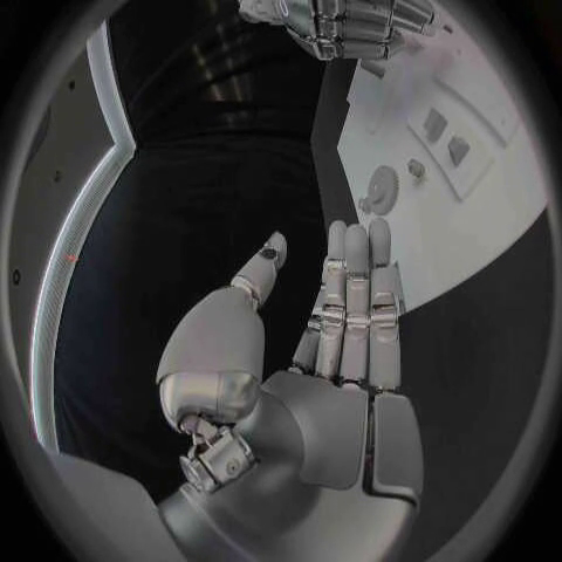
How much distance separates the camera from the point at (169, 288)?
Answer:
Roughly 72.4 cm.
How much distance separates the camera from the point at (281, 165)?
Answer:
Roughly 105.4 cm.
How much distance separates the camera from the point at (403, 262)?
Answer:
Roughly 16.9 cm.
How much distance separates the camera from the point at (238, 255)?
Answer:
Roughly 82.0 cm.
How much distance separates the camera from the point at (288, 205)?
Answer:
Roughly 94.9 cm.
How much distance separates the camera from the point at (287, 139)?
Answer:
Roughly 116.3 cm.
